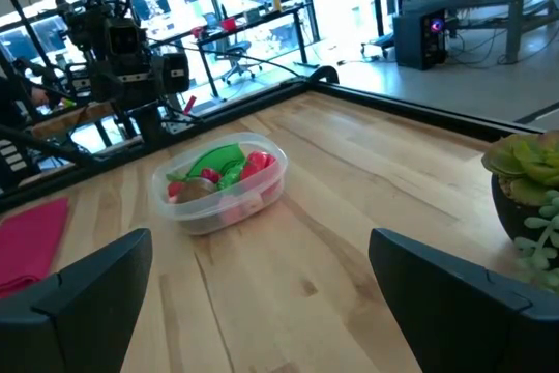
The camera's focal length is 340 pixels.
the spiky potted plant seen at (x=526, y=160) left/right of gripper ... right
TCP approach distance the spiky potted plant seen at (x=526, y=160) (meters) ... 0.121
